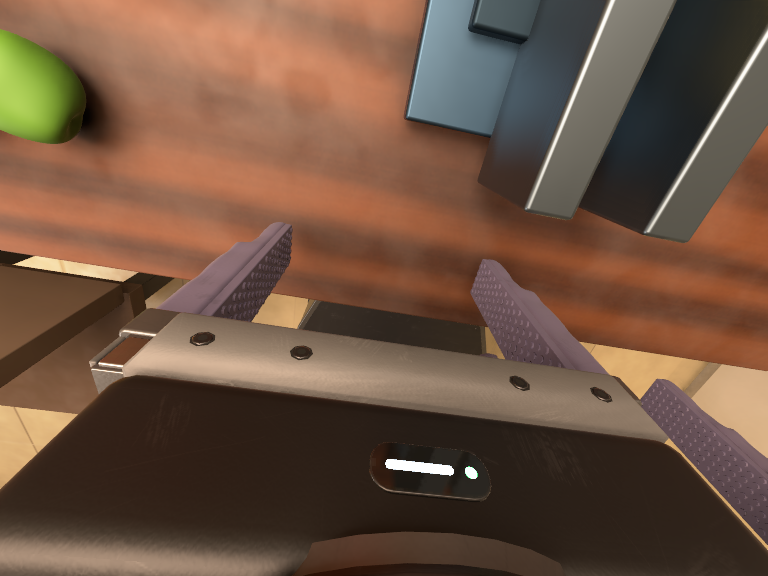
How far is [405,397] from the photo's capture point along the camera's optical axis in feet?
0.204

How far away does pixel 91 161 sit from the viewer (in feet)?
0.608

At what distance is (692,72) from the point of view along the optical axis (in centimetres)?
11.3

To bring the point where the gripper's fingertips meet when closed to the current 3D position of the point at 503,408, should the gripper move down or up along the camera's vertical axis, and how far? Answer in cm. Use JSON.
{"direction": "down", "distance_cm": 4.1}

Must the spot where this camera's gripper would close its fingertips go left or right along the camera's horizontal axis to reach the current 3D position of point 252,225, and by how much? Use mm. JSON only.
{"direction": "left", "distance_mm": 87}

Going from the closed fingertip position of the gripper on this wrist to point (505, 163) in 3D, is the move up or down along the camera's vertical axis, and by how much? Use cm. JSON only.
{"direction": "up", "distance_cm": 4.0}

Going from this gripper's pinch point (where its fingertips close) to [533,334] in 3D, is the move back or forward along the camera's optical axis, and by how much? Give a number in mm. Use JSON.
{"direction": "back", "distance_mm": 64}

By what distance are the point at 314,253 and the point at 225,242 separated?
2.34 inches

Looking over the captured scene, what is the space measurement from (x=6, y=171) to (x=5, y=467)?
95.43 inches

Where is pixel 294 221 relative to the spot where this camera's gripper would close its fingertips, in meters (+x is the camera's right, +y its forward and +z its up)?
(-0.060, 0.019, 0.027)

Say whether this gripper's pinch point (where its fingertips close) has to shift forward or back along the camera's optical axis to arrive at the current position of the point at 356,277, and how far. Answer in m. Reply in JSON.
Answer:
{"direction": "forward", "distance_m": 0.038}

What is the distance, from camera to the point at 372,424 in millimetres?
54

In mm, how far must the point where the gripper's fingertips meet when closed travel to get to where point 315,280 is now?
65

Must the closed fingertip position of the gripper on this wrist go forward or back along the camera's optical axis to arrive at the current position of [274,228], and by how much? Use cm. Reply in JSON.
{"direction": "back", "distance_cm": 2.4}

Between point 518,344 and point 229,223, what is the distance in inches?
7.29

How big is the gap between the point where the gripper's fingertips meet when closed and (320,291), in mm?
67

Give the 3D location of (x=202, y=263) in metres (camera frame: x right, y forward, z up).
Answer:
(-0.126, 0.217, 0.017)

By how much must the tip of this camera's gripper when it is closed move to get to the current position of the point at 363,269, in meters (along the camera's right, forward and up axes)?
(-0.016, 0.035, -0.003)

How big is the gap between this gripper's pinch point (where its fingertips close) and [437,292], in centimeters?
6.2

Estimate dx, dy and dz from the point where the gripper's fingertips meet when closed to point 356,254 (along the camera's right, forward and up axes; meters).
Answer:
(-0.020, 0.030, 0.007)
